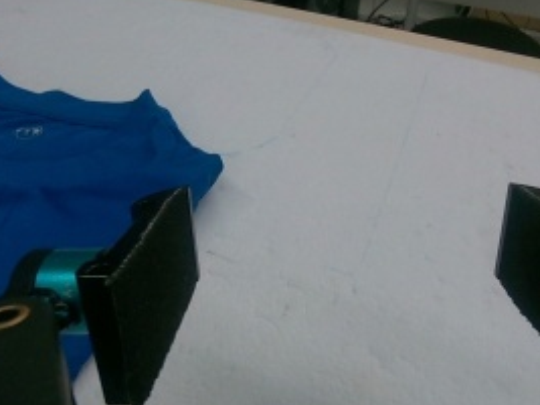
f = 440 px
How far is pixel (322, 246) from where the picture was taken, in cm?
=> 20.1
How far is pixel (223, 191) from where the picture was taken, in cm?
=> 22.9
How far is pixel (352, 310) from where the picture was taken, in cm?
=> 17.6
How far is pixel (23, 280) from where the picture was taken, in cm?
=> 7.6
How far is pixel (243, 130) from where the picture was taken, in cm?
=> 26.9
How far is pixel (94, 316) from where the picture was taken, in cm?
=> 6.9
